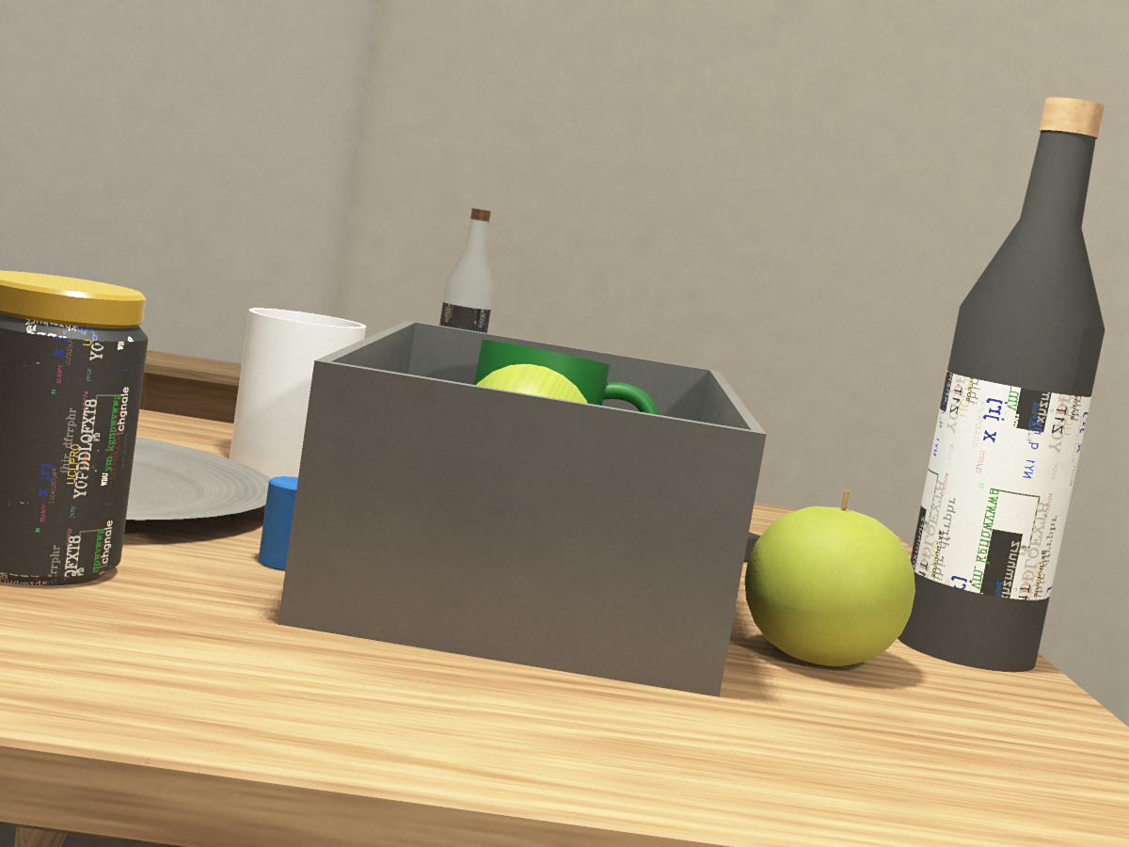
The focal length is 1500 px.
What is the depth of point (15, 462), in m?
0.66
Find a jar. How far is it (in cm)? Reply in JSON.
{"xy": [66, 424], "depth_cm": 65.9}
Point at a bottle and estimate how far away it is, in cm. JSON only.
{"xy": [1012, 421], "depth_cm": 77.8}
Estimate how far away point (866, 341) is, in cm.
354.8
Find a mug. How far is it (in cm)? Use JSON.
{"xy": [281, 384], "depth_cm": 98.8}
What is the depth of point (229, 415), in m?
2.40
